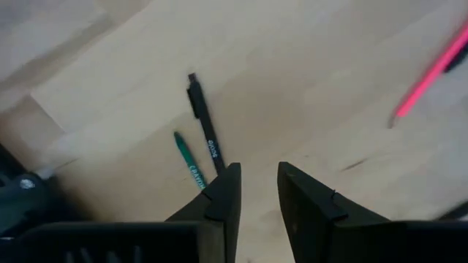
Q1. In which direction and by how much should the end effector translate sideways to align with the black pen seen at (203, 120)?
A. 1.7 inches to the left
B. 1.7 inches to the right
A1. A. 1.7 inches to the left

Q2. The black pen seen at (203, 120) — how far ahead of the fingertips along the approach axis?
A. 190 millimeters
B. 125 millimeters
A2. B. 125 millimeters

